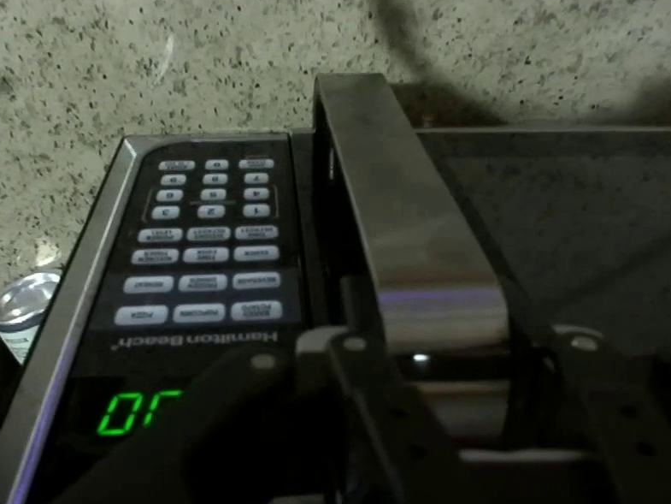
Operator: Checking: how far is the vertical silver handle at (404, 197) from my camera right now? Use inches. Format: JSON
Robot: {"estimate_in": 7.2}
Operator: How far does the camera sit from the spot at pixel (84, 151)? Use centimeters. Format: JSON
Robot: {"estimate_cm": 35.7}
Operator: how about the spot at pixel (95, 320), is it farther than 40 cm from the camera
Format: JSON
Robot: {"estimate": false}
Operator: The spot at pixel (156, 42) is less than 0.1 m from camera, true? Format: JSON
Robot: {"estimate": false}
